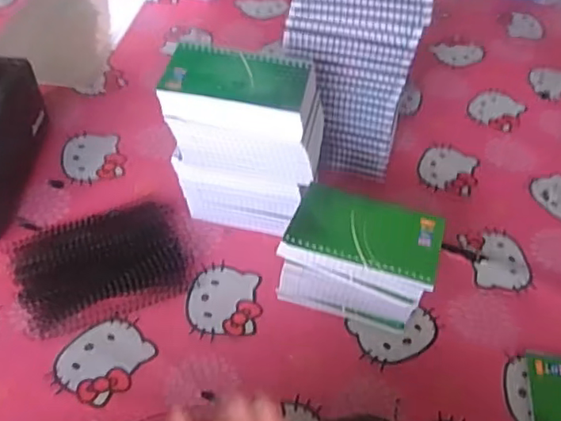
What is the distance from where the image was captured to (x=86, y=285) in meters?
0.575

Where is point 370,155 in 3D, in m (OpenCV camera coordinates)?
(0.108, -0.065, 0.687)

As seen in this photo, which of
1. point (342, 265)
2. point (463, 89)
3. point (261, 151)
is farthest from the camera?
point (463, 89)

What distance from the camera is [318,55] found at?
1.971 ft

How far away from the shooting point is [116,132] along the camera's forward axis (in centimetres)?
74.5

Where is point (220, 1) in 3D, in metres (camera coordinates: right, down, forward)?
(-0.098, -0.344, 0.966)

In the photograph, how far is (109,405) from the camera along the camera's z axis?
51.0cm

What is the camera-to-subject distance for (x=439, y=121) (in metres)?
0.792

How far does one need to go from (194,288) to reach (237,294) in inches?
1.74

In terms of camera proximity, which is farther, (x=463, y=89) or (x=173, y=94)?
(x=463, y=89)

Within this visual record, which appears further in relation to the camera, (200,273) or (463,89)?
(463,89)

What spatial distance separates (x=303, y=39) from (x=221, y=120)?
0.128m

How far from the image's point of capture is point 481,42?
0.938 m

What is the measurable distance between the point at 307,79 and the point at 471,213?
277 mm

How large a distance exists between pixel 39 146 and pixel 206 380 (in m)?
0.372

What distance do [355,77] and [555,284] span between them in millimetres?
315

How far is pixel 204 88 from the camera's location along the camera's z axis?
53.3 centimetres

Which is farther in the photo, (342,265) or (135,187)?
(135,187)

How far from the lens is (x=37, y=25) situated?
919mm

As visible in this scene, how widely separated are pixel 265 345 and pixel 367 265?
0.138m

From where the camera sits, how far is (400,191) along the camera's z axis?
70.0 cm

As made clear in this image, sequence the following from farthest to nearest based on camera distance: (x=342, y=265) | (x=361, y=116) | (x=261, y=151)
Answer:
(x=361, y=116)
(x=261, y=151)
(x=342, y=265)

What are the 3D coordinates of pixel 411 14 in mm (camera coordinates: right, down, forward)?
(126, -187, 554)
